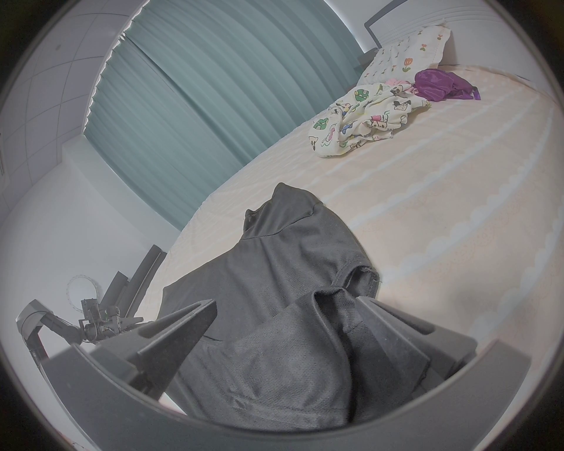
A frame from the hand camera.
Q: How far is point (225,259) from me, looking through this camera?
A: 12.1 in
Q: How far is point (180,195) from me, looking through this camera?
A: 74.0 in
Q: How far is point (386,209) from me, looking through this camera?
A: 6.2 in
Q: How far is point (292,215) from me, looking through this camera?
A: 10.2 in
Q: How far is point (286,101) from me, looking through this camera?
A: 45.6 in
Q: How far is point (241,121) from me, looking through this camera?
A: 50.6 in
